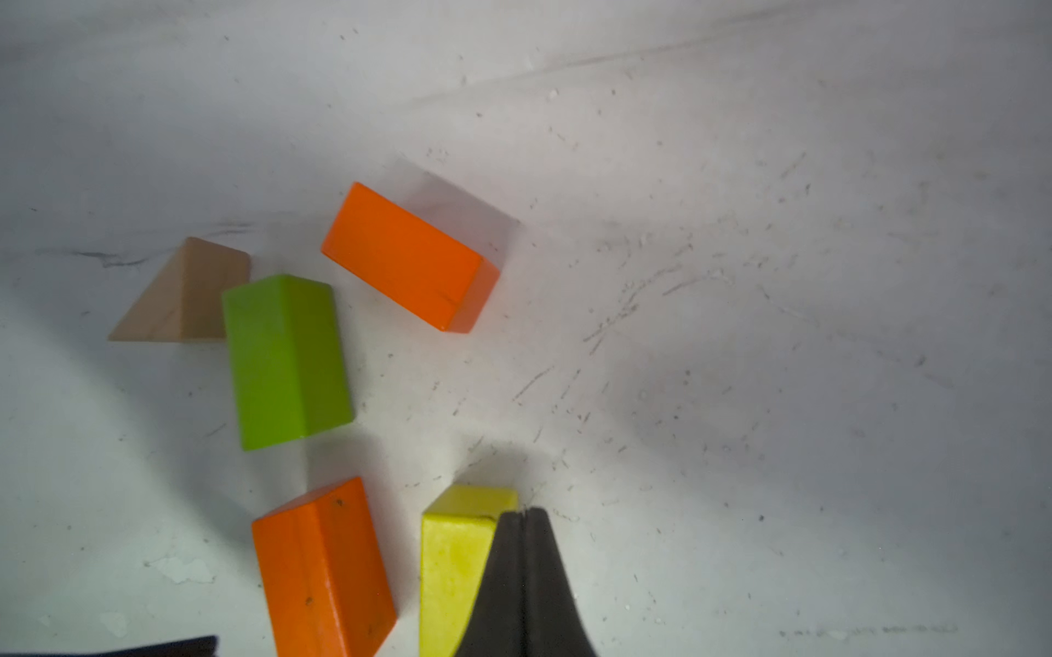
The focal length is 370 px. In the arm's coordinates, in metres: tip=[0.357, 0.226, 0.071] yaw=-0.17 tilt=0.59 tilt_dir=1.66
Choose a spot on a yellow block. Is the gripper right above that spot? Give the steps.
Yellow block: at (455, 557)
Going straight down, the gripper lands at: (545, 469)
Gap right in the image ≈ -0.027 m
Gap up in the image ≈ -0.021 m
Image right, in the arm's axes = (cos(yaw), sin(yaw)) = (cos(-0.17), sin(-0.17)) = (0.986, -0.169)
Image up, in the arm's axes = (-sin(yaw), cos(yaw)) = (0.169, 0.986)
Move = gap right × image right + gap up × image up = -0.027 × (0.986, -0.169) + (-0.021) × (0.169, 0.986) = (-0.030, -0.016) m
Goal = tip + move = (0.357, 0.226) + (-0.030, -0.016) = (0.327, 0.210) m
Length of the move = √((-0.030)² + (-0.016)²) = 0.034 m
Lined up (within 0.02 m)? 0.034 ≥ 0.02, so no
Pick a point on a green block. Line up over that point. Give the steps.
Green block: at (284, 359)
Going straight down, the gripper lands at: (545, 469)
Gap right in the image ≈ -0.096 m
Gap up in the image ≈ 0.041 m
Image right, in the arm's axes = (cos(yaw), sin(yaw)) = (cos(-0.17), sin(-0.17)) = (0.986, -0.169)
Image up, in the arm's axes = (-sin(yaw), cos(yaw)) = (0.169, 0.986)
Move = gap right × image right + gap up × image up = -0.096 × (0.986, -0.169) + 0.041 × (0.169, 0.986) = (-0.088, 0.057) m
Goal = tip + move = (0.357, 0.226) + (-0.088, 0.057) = (0.269, 0.283) m
Length of the move = √((-0.088)² + 0.057²) = 0.105 m
Lined up to begin with (within 0.02 m)? 0.105 ≥ 0.02, so no
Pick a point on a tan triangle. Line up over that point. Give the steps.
Tan triangle: at (182, 295)
Going straight down, the gripper lands at: (545, 469)
Gap right in the image ≈ -0.148 m
Gap up in the image ≈ 0.066 m
Image right, in the arm's axes = (cos(yaw), sin(yaw)) = (cos(-0.17), sin(-0.17)) = (0.986, -0.169)
Image up, in the arm's axes = (-sin(yaw), cos(yaw)) = (0.169, 0.986)
Move = gap right × image right + gap up × image up = -0.148 × (0.986, -0.169) + 0.066 × (0.169, 0.986) = (-0.135, 0.090) m
Goal = tip + move = (0.357, 0.226) + (-0.135, 0.090) = (0.222, 0.316) m
Length of the move = √((-0.135)² + 0.090²) = 0.162 m
Lined up to begin with (within 0.02 m)? 0.162 ≥ 0.02, so no
